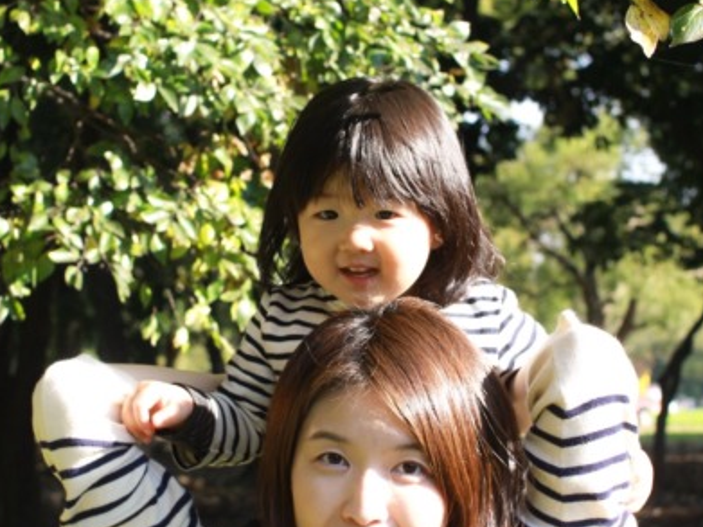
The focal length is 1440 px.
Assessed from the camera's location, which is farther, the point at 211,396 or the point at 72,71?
the point at 72,71

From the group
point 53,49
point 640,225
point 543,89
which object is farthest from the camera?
point 640,225

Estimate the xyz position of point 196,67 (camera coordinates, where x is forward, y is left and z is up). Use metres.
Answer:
(3.81, 0.41, 0.52)

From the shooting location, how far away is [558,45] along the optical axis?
10.2m

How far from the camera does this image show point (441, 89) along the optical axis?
4.48 m

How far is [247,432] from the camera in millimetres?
2072

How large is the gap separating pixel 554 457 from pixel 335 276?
46 cm

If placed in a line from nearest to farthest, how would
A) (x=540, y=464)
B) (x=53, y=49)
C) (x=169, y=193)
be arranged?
(x=540, y=464)
(x=169, y=193)
(x=53, y=49)

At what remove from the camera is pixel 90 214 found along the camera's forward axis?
369 centimetres

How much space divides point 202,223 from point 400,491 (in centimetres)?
196

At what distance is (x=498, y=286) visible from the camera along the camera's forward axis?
7.16 feet

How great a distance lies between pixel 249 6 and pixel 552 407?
2683 millimetres

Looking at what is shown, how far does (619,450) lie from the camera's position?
1764 mm

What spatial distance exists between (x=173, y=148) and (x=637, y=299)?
23.3 metres

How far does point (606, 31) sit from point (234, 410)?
859 centimetres

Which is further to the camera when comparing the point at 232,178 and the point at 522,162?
the point at 522,162

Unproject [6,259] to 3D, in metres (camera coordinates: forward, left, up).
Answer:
(3.75, 0.90, 0.01)

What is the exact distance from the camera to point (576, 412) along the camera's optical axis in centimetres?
173

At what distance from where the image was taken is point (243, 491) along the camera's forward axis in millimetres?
18231

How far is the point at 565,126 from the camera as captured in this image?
10396 mm

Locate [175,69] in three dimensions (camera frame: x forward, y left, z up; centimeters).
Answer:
(385, 47, 52)

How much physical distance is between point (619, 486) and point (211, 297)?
2.11 metres

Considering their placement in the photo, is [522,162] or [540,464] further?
[522,162]
